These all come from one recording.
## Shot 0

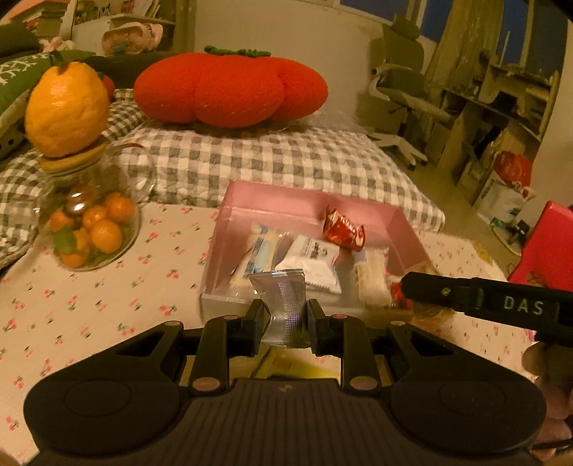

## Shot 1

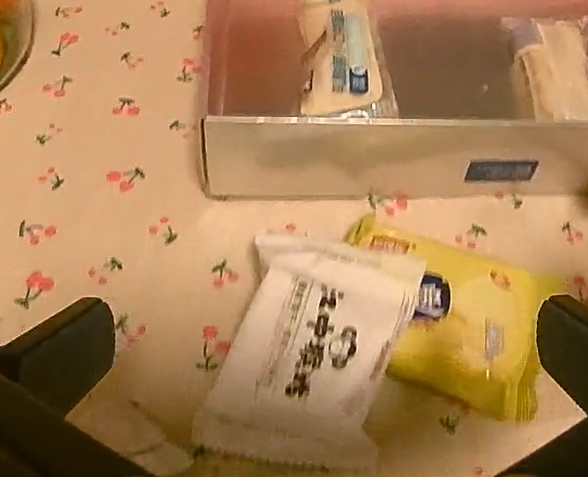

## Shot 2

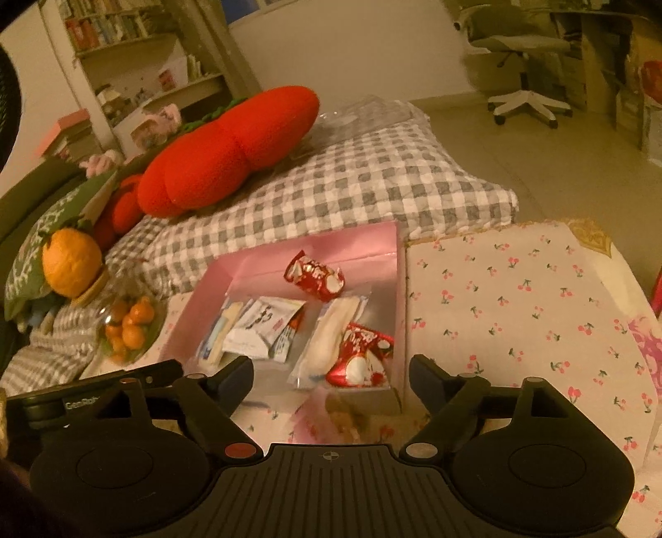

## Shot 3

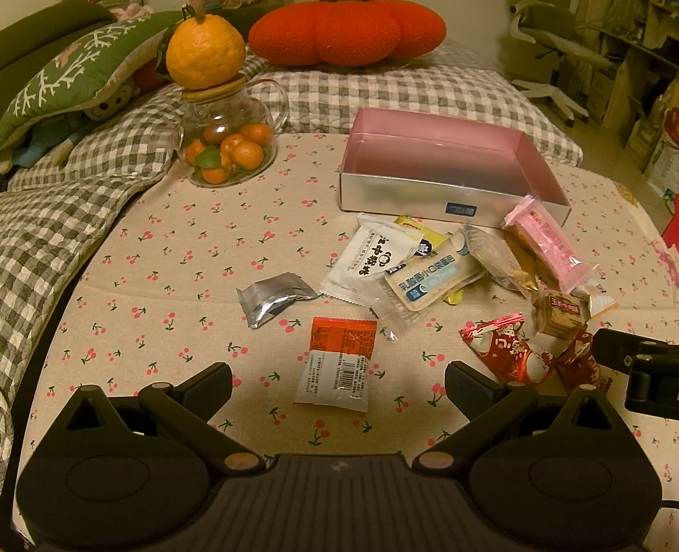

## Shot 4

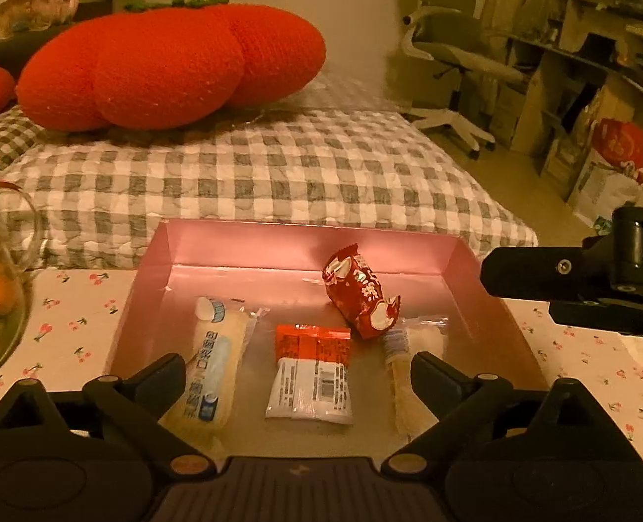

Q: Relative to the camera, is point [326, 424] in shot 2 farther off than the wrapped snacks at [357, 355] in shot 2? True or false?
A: False.
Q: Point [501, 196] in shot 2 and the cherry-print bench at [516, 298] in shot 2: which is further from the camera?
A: point [501, 196] in shot 2
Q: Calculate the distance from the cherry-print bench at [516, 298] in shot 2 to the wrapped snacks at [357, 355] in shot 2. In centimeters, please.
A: 16.2
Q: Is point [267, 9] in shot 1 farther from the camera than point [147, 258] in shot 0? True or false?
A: True.
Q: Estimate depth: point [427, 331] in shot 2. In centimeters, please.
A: 26.6
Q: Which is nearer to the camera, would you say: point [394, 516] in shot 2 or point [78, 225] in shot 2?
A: point [394, 516] in shot 2
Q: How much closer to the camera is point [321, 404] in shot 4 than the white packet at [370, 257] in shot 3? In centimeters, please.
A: 7.1
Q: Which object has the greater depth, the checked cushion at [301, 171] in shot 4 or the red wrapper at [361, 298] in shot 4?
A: checked cushion
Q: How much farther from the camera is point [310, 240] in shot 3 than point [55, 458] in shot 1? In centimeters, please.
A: 25.2
